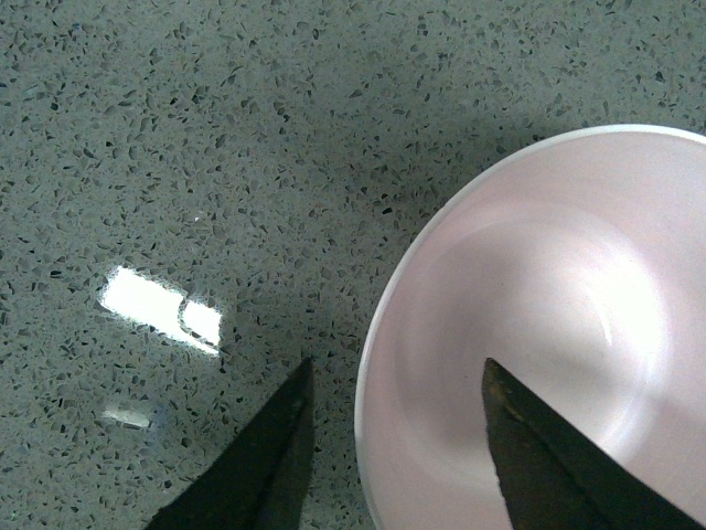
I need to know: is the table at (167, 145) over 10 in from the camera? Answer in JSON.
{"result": false}
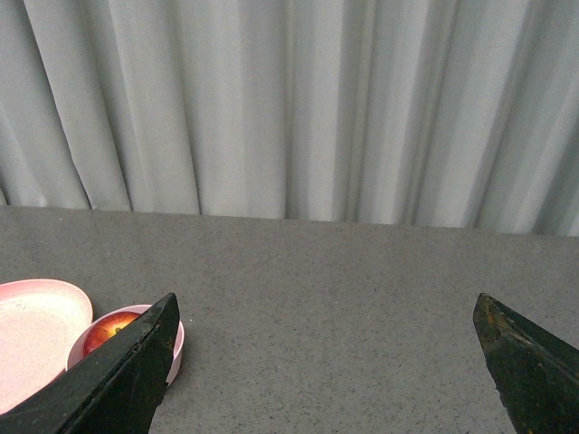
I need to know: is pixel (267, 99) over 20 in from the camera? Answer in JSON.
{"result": true}
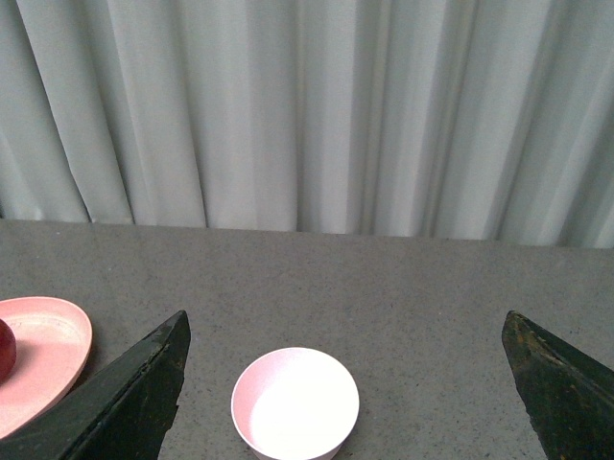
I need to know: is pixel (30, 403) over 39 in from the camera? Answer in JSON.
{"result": false}
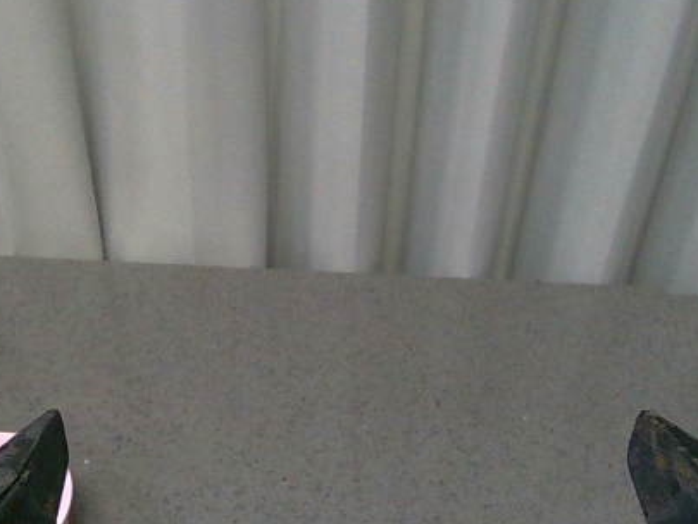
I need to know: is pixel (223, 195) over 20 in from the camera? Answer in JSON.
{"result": true}
